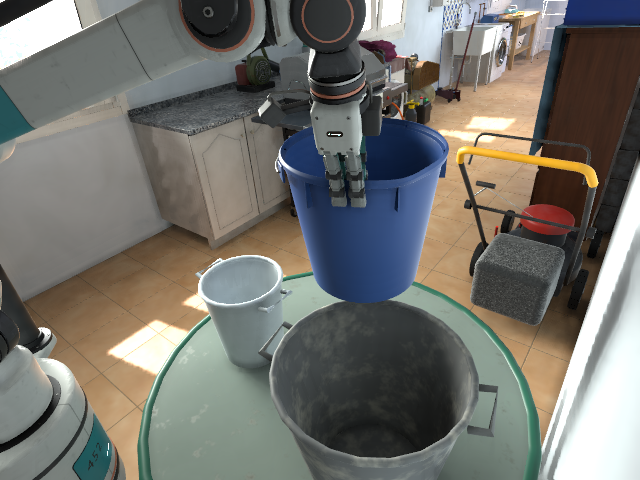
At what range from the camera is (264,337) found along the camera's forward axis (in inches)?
41.87

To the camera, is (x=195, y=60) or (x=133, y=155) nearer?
(x=195, y=60)

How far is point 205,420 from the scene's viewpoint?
98.9 cm

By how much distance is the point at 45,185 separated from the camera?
251.9cm

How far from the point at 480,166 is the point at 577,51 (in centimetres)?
166.9

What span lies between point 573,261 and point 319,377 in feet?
5.194

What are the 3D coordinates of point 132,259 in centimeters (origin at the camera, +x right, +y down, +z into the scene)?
(-135.4, 14.1, 294.0)

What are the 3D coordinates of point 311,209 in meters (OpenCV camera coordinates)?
(-0.013, -0.048, 0.646)

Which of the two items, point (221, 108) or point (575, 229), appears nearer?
point (575, 229)

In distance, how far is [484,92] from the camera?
6.328 m

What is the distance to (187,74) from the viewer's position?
3067 mm

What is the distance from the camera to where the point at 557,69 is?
8.738 ft

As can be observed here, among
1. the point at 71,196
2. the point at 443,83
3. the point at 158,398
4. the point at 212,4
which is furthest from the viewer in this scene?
the point at 443,83

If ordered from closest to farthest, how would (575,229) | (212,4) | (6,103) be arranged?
(212,4) → (6,103) → (575,229)

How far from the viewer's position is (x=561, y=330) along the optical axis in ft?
6.816

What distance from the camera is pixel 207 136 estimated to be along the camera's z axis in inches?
101.37

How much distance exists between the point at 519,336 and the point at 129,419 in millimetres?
1902

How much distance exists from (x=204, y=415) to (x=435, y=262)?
1.967 meters

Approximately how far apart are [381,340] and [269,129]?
7.942 feet

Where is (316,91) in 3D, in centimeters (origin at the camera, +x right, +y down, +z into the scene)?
(-0.4, -16.1, 44.2)

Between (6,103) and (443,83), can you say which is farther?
(443,83)

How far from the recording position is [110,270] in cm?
283.9

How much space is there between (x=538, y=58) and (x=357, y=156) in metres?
9.780
